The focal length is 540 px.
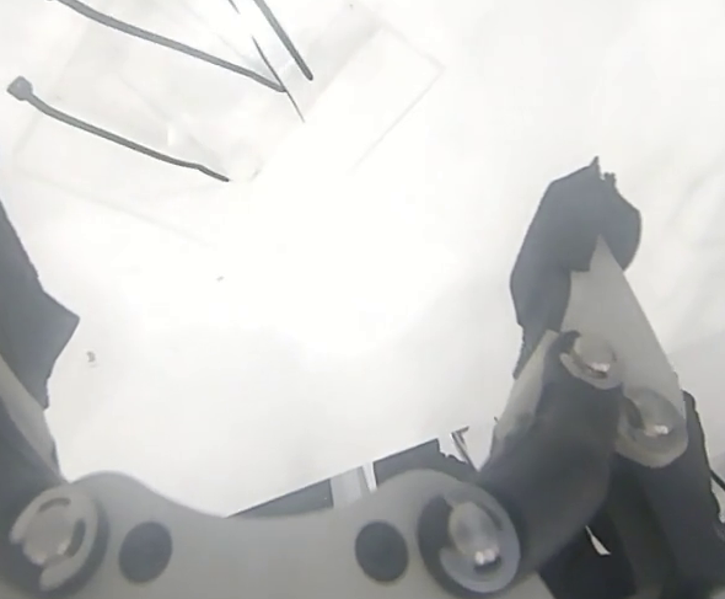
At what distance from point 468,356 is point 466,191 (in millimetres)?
135

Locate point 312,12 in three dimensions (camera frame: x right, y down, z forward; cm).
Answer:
(-1.7, -9.9, 17.0)

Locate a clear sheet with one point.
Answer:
(364, 84)

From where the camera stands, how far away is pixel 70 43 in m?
0.151

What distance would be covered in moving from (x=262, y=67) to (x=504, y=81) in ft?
0.335

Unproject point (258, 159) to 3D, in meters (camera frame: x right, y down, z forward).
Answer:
(-0.042, -0.057, 0.209)

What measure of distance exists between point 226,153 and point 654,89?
19.1 centimetres

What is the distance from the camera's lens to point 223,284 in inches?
10.05

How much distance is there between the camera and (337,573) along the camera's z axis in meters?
0.065

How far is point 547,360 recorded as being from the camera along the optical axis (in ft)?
0.299

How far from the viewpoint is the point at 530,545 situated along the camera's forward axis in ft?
0.238

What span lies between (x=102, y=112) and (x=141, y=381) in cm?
15.8

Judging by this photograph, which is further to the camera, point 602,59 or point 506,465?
point 602,59

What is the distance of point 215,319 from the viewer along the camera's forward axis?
271 millimetres

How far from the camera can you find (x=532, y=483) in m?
0.078

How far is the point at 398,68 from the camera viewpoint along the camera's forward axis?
0.652 feet

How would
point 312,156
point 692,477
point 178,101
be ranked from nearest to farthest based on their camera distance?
1. point 692,477
2. point 178,101
3. point 312,156

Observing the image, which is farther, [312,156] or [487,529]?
[312,156]
